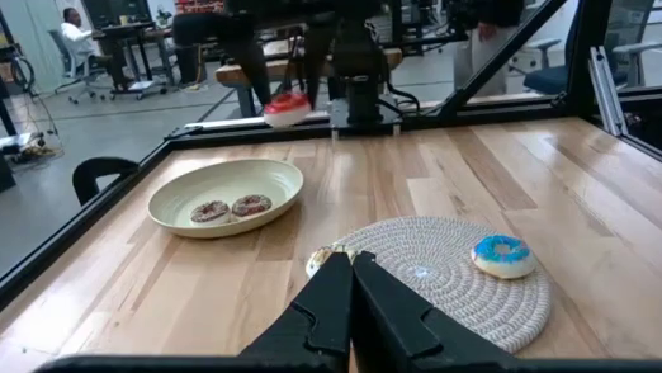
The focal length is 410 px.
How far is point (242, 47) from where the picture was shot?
37.3 cm

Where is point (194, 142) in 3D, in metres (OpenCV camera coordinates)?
(-0.267, -0.085, 0.797)

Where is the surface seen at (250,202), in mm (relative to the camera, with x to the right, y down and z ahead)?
(-102, 20, 518)

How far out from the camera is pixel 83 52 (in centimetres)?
455.7

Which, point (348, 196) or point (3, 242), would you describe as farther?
point (3, 242)

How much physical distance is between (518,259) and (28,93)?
530.7 centimetres

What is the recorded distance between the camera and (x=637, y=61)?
263.6 centimetres

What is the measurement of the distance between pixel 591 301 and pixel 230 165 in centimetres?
48.1

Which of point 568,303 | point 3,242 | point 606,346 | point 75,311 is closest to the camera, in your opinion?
point 606,346

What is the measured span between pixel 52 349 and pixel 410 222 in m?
0.36

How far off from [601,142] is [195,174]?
1.983 feet

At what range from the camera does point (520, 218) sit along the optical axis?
0.45m

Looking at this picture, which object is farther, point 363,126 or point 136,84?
point 136,84

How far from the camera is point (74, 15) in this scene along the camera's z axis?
438.5 cm

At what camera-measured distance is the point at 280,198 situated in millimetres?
537

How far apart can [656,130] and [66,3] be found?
5267mm

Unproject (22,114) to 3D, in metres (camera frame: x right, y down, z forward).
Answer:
(-3.243, -0.753, 4.196)

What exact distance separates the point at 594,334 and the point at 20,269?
53.7 centimetres

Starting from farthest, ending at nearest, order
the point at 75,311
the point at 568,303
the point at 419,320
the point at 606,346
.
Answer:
the point at 75,311 → the point at 568,303 → the point at 606,346 → the point at 419,320

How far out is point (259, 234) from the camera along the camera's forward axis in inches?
18.66

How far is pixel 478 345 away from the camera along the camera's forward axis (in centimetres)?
6.1

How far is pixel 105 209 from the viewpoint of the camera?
563mm

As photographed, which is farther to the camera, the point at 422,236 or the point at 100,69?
the point at 100,69
